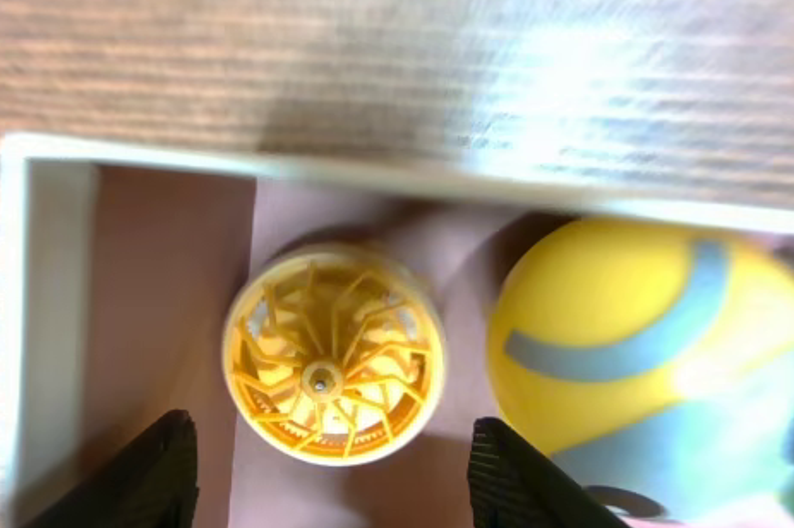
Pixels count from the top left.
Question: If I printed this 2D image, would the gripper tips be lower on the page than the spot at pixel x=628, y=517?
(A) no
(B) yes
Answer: A

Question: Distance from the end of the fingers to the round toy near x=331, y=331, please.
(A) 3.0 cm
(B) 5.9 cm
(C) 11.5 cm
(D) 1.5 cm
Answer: A

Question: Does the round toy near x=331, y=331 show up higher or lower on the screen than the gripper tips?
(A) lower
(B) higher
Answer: B

